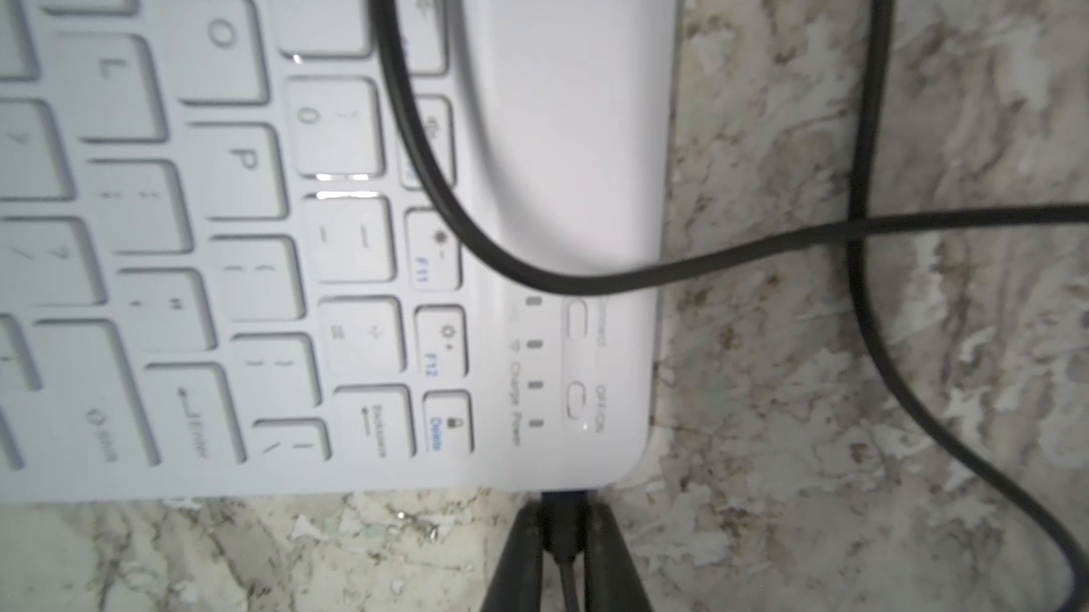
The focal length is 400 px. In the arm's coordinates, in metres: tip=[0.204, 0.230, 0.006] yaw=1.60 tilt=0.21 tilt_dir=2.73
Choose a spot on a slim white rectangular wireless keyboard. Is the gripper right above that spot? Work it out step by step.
Slim white rectangular wireless keyboard: at (243, 326)
Going straight down, the gripper lands at: (555, 532)
Offset right in the picture: about -0.059 m
Offset up in the picture: about 0.050 m
Picture right, in the arm's axes = (cos(yaw), sin(yaw)) = (cos(1.60), sin(1.60)) = (-0.029, 1.000)
Picture up, in the arm's axes = (-sin(yaw), cos(yaw)) = (-1.000, -0.029)
Move = offset right * picture right + offset up * picture up = -0.059 * (-0.029, 1.000) + 0.050 * (-1.000, -0.029) = (-0.048, -0.060) m
Target = tip + move = (0.204, 0.230) + (-0.048, -0.060) = (0.156, 0.170) m
Distance to move = sqrt((-0.048)^2 + (-0.060)^2) = 0.077 m
Lined up (within 0.02 m)? 0.077 >= 0.02, so no
